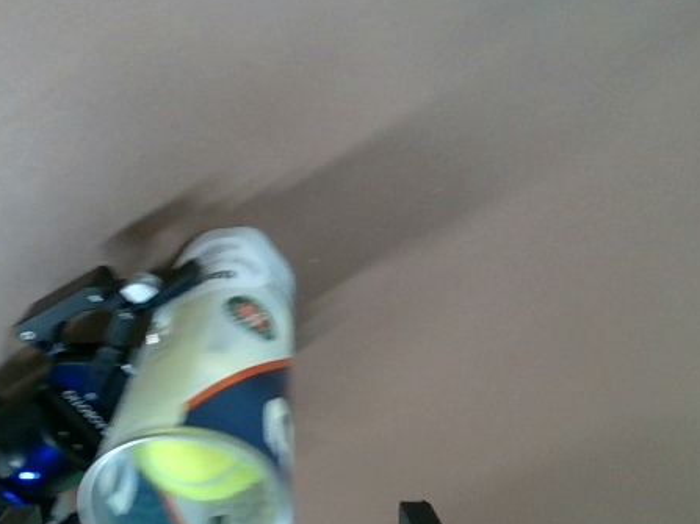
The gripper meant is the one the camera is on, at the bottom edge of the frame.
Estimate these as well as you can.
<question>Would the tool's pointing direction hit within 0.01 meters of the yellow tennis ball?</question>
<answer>no</answer>
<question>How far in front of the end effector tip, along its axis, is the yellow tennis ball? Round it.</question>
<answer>0.07 meters</answer>
